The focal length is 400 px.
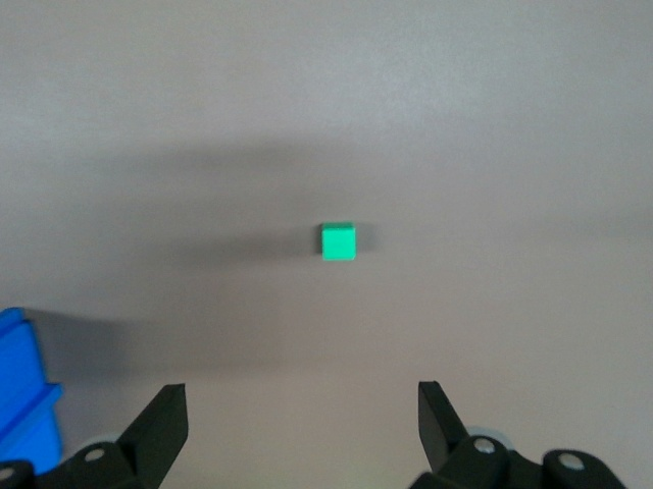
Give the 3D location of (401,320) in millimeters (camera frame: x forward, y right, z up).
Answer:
(507, 93, -96)

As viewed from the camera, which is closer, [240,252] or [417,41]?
[417,41]

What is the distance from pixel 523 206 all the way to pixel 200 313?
16.41 inches

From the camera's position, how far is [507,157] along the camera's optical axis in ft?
1.449

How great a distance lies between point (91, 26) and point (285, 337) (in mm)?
408

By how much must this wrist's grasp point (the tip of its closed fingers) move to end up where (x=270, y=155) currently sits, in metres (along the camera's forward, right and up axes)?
(0.278, -0.054, 0.161)

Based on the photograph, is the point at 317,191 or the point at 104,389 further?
the point at 104,389

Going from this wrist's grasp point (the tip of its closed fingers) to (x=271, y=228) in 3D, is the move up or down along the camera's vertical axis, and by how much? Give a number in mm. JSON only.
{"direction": "up", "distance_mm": 80}

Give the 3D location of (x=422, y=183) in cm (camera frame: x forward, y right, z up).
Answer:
(45.2, 10.7, 7.1)

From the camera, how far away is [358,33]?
1.319ft

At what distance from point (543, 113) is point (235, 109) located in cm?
33.5

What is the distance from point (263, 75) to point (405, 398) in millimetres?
449

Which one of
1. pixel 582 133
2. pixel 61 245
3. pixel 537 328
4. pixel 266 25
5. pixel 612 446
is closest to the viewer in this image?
pixel 266 25

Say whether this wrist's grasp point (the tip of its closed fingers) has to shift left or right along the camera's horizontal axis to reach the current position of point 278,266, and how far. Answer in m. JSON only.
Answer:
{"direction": "left", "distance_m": 0.052}

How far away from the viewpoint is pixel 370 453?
0.576 metres

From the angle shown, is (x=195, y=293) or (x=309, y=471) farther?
(x=309, y=471)

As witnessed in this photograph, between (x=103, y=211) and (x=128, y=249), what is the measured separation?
0.052 meters

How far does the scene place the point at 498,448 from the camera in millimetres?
102

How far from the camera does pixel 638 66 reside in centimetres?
41.1

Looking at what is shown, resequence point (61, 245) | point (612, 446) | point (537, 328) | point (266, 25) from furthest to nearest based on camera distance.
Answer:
point (612, 446)
point (537, 328)
point (61, 245)
point (266, 25)

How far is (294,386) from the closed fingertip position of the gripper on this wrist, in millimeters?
401

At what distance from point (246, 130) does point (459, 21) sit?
248 millimetres

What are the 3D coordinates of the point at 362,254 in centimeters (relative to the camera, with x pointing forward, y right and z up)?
(47.9, 4.1, -1.0)

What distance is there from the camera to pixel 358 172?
0.448 metres

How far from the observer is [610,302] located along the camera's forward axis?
1.634 feet

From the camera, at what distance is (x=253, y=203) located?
45.9 centimetres

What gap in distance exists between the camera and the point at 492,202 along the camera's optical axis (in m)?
0.458
